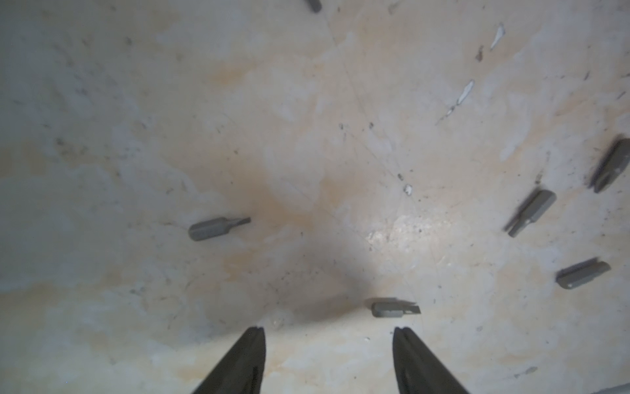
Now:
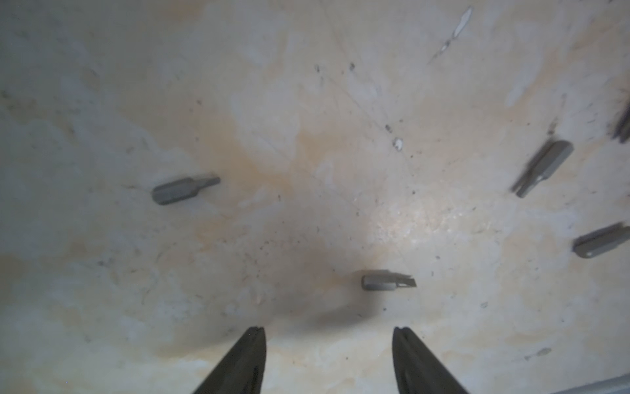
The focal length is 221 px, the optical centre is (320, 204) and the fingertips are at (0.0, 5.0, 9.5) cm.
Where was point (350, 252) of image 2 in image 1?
[362, 282]
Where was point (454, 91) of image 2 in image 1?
[457, 147]
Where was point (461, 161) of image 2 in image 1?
[462, 205]
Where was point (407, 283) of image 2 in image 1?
[412, 310]
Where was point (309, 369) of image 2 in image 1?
[320, 387]
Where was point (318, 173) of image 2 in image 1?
[337, 213]
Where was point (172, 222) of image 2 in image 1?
[203, 255]
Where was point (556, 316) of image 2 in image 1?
[541, 338]
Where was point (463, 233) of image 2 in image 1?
[462, 266]
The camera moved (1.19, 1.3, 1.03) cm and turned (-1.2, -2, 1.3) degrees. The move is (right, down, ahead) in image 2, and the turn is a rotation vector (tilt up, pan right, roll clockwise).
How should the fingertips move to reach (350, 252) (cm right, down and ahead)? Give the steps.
Same point in image 1: (362, 282)
Lens distortion: small, but non-square pixels can throw off triangulation
Estimated depth ≈ 9.7 cm
Right of the camera = (x − centre x) × depth / focal length = (350 − 320) × 9.7 / 221 = 1.3 cm
Down from the camera = (y − centre y) × depth / focal length = (252 − 204) × 9.7 / 221 = 2.1 cm
From the fingertips = (right, down, depth) − fingertips = (1.3, 2.1, 9.7) − (0.0, 5.0, 9.5) = (1.3, -2.9, 0.2) cm
Between the fingers? no
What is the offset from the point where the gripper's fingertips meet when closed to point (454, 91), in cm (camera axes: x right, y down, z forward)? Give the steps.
Same point in image 1: (457, 147)
Lens distortion: small
Corrected for the turn = (457, 147) rotated by (1.2, 2, -1.3) degrees = (467, 137)
Parallax in y = 137 − 91 = 46 px
Pixels from centre = 137 − 204 = -67 px
Depth = (focal length × move down − pixels from centre × move ahead) / parallax = (221 × 1.3 − (-67) × 1.03) / 46 = (287.3 − (-69.01)) / 46 = 356.31 / 46 = 7.7 cm
Right of the camera ≈ 4.7 cm
Down from the camera ≈ -3.7 cm
From the fingertips = (right, down, depth) − fingertips = (4.7, -3.7, 7.7) − (0.0, 5.0, 9.5) = (4.7, -8.7, -1.8) cm
Between the fingers? no
